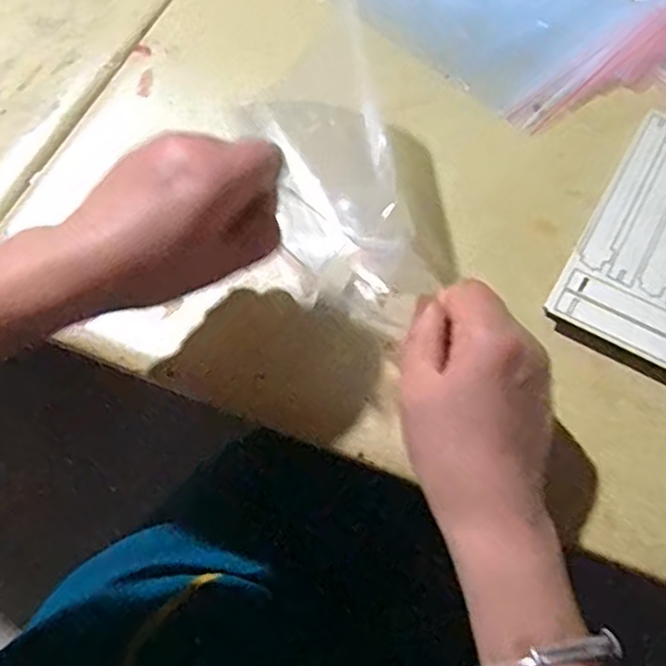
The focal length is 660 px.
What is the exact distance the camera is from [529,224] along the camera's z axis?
0.434 meters

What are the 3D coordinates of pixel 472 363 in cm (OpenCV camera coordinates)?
(6.5, 1.3, 31.1)

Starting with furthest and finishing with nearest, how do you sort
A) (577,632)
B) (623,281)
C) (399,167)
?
(399,167) > (623,281) > (577,632)

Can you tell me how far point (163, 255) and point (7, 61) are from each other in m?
0.337

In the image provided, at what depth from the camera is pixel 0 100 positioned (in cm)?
51.3

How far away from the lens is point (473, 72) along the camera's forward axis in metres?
0.485

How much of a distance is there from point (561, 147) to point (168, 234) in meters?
0.291

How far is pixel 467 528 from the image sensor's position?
0.305m

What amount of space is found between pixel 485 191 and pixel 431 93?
9.0 centimetres

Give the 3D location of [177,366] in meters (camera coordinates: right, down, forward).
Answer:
(-0.095, 0.019, 0.410)

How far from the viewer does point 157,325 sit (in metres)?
0.422

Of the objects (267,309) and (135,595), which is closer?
(267,309)

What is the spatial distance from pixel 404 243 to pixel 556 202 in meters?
0.107

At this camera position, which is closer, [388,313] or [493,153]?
[388,313]

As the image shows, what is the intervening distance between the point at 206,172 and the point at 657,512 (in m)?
0.291

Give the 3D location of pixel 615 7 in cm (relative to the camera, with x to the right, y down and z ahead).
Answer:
(22.2, -25.7, 49.9)

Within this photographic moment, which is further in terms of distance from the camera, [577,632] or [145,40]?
[145,40]

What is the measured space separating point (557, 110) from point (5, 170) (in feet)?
1.348

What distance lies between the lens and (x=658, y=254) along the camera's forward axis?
404mm

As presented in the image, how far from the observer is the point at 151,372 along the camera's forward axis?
409mm

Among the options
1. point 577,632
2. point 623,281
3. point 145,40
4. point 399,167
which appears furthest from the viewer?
point 145,40

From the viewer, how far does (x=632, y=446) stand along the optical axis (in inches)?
14.74

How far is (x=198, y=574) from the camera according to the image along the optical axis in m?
0.498
